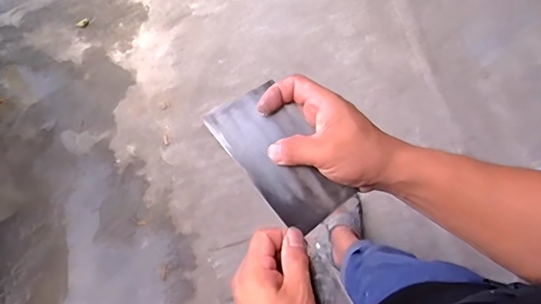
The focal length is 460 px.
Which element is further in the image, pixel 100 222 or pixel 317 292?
pixel 100 222

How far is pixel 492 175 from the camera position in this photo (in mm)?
385

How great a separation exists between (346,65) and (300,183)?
1.34m

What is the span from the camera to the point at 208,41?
180.1 cm

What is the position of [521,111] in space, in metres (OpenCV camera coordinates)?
(0.824, -0.134, 1.524)

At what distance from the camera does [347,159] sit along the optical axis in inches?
14.58

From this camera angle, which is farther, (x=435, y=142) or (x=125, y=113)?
(x=125, y=113)

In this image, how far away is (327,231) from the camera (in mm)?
1347

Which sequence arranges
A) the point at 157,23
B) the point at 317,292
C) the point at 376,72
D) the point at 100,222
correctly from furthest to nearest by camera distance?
the point at 157,23
the point at 376,72
the point at 100,222
the point at 317,292

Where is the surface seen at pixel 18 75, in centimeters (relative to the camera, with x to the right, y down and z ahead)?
(-94.5, -28.7, 174.4)

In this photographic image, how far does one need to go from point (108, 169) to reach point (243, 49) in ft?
2.16

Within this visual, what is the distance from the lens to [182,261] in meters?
1.49

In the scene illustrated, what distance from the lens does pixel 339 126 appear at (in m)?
0.38

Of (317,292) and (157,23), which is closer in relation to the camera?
(317,292)

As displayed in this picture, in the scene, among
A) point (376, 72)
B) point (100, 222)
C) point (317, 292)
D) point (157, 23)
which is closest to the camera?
point (317, 292)

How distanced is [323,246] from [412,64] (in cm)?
71.4

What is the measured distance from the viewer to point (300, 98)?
0.41 meters

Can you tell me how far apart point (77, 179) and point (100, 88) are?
41.4cm

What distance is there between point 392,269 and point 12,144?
1360mm

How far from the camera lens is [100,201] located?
1.47m

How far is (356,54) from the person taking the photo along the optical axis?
167.8 centimetres

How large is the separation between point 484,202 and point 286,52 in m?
1.44

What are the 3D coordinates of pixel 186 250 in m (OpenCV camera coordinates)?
(-0.274, 0.320, 1.511)
